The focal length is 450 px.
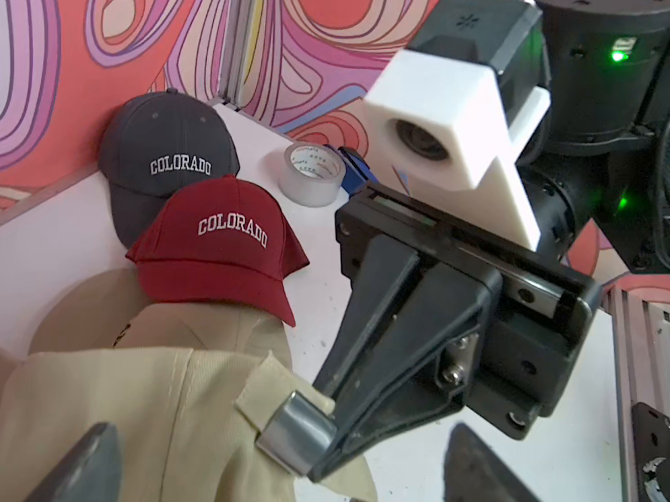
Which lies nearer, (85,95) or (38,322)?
(38,322)

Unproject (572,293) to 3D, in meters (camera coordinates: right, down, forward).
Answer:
(0.084, 0.013, 0.178)

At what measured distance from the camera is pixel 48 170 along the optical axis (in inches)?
22.10

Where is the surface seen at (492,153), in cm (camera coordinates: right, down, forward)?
(4.6, -2.8, 14.0)

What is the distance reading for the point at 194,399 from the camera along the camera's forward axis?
154 mm

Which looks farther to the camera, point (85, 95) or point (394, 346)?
point (85, 95)

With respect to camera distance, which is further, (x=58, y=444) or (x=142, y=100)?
(x=142, y=100)

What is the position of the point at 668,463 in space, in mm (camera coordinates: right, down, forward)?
(320, 190, 516)

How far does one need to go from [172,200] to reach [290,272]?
17.1 centimetres

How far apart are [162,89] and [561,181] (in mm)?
652

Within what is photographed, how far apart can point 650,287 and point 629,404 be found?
22.5 centimetres

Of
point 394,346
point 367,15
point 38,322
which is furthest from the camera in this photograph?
point 367,15

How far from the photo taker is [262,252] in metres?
0.495

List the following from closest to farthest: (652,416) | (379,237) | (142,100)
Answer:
(379,237) < (142,100) < (652,416)

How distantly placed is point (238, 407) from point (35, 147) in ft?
1.781

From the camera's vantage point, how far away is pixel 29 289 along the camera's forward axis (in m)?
0.451

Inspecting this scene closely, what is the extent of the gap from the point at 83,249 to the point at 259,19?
0.508 m

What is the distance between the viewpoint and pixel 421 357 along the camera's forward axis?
171 mm

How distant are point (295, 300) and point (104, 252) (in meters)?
0.235

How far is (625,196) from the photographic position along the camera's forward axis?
9.99 inches

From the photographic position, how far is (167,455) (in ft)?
0.487

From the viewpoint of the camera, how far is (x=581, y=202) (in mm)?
233

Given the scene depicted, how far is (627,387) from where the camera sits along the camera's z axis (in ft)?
2.068
